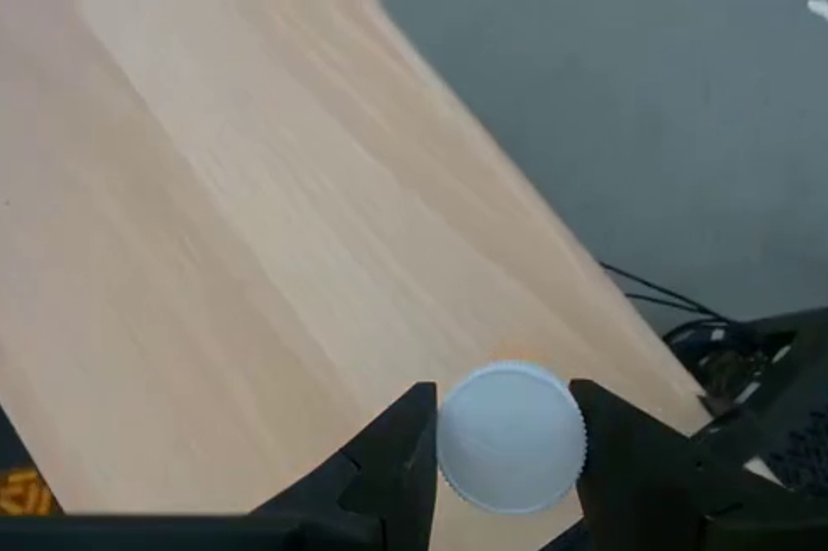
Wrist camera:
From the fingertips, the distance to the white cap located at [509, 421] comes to 2cm.
